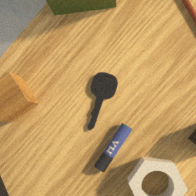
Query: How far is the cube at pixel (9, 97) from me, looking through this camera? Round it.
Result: 0.21 metres
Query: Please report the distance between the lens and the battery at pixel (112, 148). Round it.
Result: 0.22 metres
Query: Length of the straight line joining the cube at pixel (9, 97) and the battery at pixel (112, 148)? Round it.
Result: 0.09 metres
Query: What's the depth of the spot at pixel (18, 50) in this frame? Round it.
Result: 0.25 metres
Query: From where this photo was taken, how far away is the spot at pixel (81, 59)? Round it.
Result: 0.24 metres
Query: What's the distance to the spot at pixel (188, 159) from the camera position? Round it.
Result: 0.23 metres
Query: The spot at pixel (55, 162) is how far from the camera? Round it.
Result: 0.24 metres
